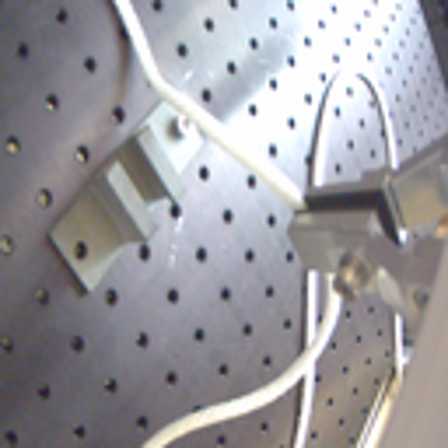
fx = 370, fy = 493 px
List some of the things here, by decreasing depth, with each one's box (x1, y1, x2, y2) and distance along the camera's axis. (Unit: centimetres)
white cable: [294, 70, 402, 448]; 25.8 cm
beige metal bracket: [49, 102, 203, 290]; 16.3 cm
white cable: [116, 0, 304, 210]; 16.3 cm

